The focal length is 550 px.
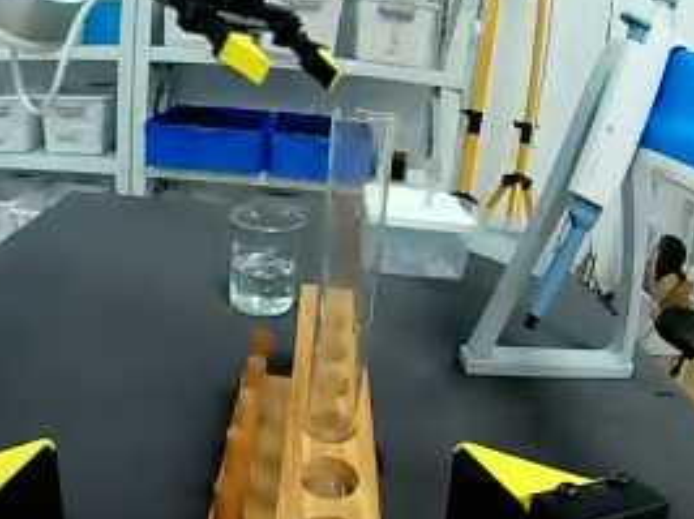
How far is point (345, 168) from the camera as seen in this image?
17.1 cm

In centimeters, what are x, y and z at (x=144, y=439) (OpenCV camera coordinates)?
(-11.9, 11.0, 30.4)

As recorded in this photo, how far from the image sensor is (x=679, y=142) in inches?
10.39

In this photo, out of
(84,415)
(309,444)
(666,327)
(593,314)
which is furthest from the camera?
(666,327)

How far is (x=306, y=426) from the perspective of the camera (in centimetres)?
21.2

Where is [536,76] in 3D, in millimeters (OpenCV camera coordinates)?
(732, -677, 1920)

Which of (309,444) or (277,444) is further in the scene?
(277,444)

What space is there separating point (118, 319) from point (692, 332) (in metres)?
1.743

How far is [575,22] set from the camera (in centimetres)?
225.5

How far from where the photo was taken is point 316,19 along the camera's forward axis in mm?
1651

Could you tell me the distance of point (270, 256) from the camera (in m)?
0.452

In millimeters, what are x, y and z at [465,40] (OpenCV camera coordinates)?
(509, -887, 2102)

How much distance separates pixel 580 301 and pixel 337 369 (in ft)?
1.577

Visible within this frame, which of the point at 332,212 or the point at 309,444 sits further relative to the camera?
the point at 309,444

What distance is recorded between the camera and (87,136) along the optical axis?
6.085ft

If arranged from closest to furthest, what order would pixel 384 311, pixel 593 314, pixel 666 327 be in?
pixel 384 311 < pixel 593 314 < pixel 666 327

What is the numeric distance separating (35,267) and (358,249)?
1.485 ft

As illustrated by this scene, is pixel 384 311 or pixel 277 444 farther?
pixel 384 311

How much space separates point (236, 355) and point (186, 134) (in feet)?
5.003

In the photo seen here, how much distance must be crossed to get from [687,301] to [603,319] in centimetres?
191.2

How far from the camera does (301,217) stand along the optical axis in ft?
1.553

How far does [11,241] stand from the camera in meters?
0.551

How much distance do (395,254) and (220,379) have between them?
27.2 cm
